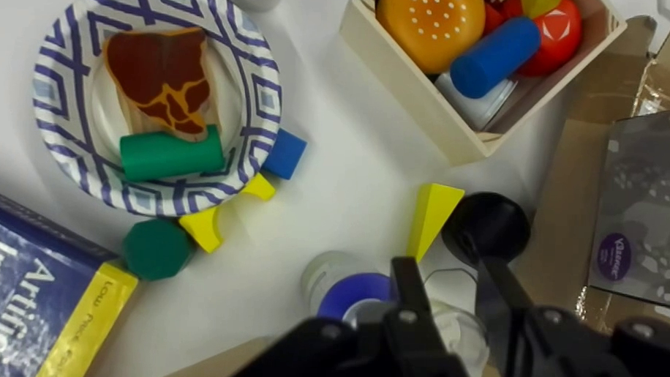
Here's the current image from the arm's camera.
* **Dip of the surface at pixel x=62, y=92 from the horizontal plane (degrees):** 65
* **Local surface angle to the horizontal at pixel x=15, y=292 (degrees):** 3
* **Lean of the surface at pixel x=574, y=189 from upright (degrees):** 38
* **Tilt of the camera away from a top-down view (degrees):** 7
